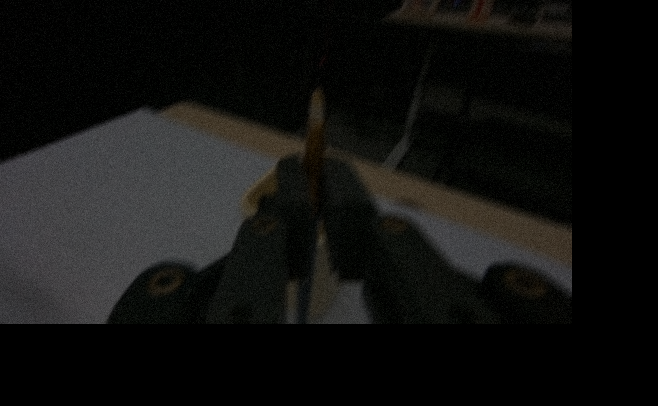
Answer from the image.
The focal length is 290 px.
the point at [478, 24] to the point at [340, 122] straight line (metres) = 1.08
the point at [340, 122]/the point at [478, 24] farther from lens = point at [340, 122]
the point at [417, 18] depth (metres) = 1.04
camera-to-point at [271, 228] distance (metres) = 0.07
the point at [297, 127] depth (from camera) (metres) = 1.83
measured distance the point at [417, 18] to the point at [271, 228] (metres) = 1.21
